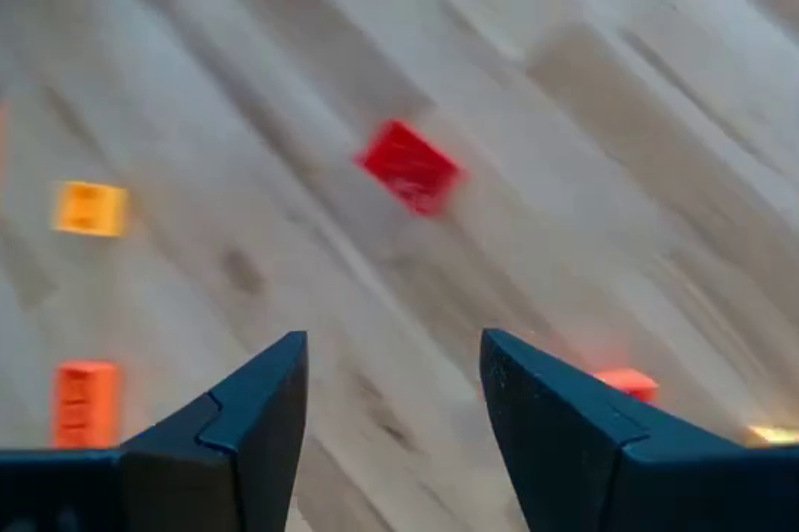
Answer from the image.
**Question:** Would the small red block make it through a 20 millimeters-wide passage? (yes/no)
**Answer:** no

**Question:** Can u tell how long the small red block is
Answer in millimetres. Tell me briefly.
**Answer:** Around 51 millimeters, longest side.

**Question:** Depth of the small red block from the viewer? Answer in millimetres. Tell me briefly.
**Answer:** It's roughly 250 millimeters from the lens.

